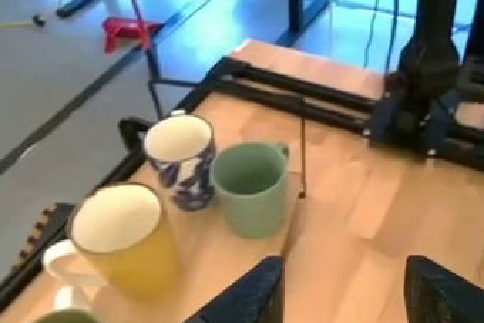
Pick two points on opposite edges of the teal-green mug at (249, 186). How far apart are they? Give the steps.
True span ≈ 11.8 cm
Edge pixels: (249, 143), (249, 238)
Apparent span = 238 - 143 = 95 px
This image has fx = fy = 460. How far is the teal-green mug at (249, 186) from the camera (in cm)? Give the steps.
Depth = focal length · true span / apparent span = 460 · 11.8 / 95 = 57.1 cm
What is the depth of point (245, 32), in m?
2.556
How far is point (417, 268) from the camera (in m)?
0.098
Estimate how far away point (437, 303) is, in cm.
8.4
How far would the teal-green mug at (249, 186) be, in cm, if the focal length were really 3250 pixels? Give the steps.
Depth = focal length · true span / apparent span = 3250 · 11.8 / 95 = 403.7 cm
